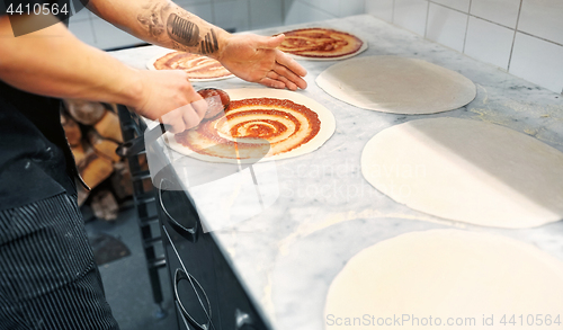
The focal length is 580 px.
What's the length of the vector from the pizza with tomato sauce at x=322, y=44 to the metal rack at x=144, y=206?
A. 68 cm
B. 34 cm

A. 68 cm

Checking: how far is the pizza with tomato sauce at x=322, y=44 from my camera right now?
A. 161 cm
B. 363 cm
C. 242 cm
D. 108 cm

A. 161 cm

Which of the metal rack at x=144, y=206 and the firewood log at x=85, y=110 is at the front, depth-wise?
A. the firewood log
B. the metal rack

B. the metal rack

